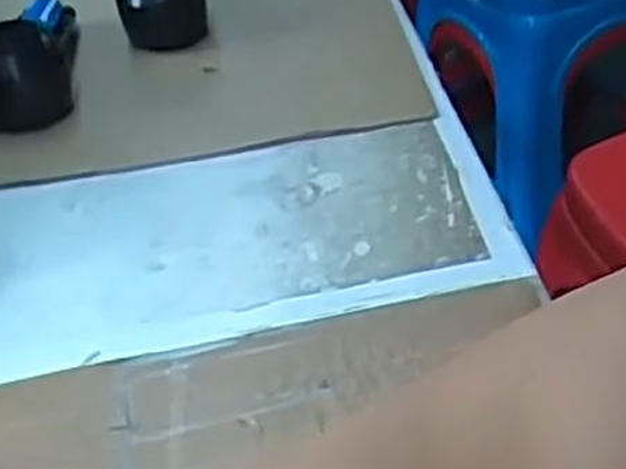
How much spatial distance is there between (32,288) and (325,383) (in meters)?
0.169

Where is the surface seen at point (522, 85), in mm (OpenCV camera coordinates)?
(294, -209, 1330)

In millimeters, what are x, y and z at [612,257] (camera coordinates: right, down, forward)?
(326, 25, 1016)

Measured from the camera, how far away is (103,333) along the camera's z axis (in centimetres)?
47.2

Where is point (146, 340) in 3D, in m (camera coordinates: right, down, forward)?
(-0.079, 0.051, 0.466)

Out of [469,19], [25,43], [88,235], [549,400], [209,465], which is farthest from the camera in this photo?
[469,19]

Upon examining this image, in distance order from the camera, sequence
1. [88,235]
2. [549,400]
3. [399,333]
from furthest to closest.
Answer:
[88,235]
[399,333]
[549,400]

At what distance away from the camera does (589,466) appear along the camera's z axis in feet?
1.008

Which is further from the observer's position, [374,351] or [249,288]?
[249,288]

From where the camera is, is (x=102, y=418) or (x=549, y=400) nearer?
(x=549, y=400)

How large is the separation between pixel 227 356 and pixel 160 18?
1.031ft

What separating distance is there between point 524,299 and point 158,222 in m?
0.207

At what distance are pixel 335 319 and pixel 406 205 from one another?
0.311 feet

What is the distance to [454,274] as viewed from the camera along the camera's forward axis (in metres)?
0.477

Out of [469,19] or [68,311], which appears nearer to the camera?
[68,311]

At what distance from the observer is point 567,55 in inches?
52.22

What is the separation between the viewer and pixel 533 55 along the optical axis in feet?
4.298

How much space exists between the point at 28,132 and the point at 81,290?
0.180 meters

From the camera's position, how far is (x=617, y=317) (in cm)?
34.9

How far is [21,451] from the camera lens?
1.374 ft

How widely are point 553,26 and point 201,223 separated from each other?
895 mm

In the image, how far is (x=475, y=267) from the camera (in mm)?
478

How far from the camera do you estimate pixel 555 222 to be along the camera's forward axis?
39.35 inches
